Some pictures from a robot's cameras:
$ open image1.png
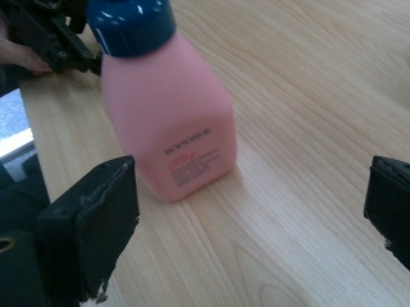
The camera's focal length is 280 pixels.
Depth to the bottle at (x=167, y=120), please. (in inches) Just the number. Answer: 5.7
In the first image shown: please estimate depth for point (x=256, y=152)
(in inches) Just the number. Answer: 8.7
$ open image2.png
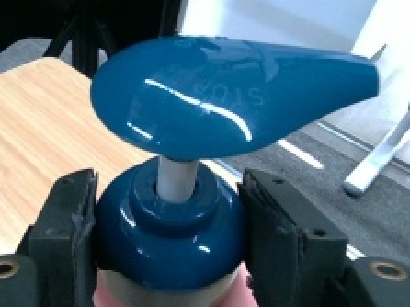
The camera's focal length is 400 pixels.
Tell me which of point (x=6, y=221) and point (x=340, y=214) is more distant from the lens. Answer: point (x=340, y=214)
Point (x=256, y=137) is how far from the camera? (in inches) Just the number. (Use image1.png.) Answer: 9.0
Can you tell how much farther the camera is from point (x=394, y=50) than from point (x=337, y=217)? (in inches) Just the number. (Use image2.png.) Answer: 37.4
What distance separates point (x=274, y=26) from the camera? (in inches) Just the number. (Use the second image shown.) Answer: 65.8
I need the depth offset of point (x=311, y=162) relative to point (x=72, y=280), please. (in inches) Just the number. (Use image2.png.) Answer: 56.4
